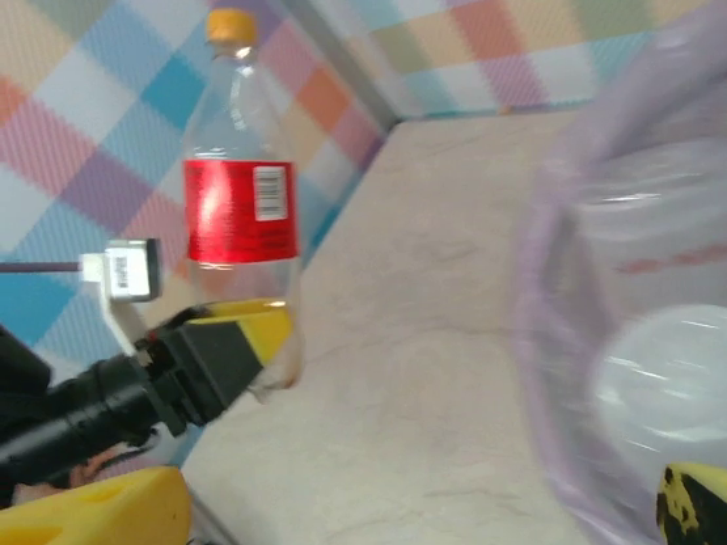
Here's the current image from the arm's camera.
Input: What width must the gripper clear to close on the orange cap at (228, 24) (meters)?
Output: 0.020 meters
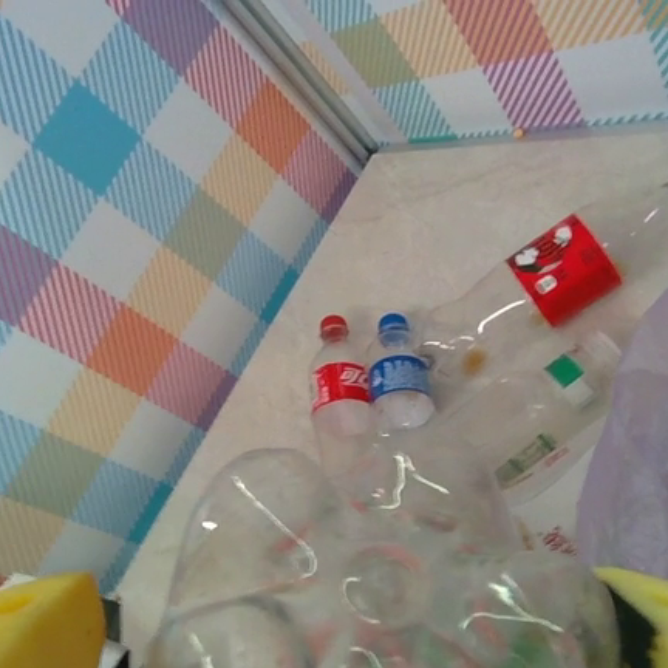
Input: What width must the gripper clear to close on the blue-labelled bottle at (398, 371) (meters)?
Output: 0.051 meters
